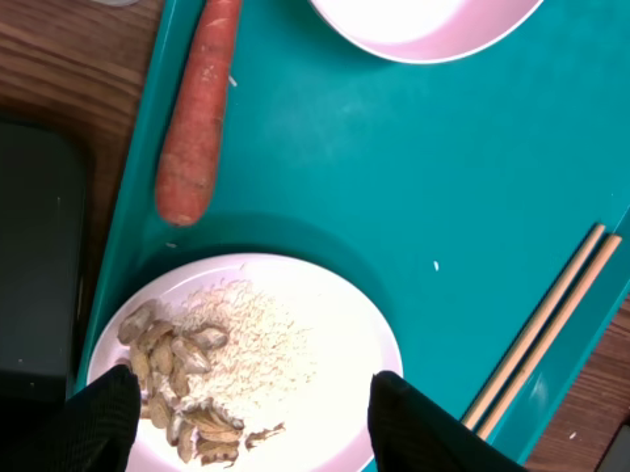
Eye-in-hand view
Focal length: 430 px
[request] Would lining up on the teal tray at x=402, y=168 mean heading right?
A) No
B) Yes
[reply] B
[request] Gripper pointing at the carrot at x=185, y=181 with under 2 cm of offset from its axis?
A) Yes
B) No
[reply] B
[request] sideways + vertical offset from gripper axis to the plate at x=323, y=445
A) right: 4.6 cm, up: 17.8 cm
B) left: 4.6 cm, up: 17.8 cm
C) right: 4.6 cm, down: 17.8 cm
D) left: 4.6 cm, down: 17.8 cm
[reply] C
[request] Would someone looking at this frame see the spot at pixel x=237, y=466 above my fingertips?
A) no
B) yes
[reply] A
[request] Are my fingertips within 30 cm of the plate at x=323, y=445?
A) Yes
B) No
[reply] A
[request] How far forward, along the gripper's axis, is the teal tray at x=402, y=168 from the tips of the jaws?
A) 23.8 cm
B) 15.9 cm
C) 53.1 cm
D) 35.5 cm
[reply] B
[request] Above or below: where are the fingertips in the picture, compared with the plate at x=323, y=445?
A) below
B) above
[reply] B
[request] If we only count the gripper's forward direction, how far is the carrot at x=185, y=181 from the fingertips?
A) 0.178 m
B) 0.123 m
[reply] B
